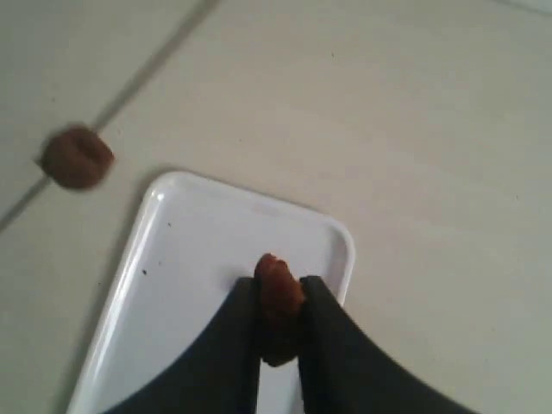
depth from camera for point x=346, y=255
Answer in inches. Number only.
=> 14.1
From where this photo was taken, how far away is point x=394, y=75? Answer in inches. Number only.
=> 15.4
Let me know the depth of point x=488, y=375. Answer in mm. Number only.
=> 332
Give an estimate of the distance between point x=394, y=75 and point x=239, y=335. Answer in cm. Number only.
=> 35.3
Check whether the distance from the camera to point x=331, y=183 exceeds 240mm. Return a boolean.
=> True
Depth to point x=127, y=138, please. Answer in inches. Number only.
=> 16.3
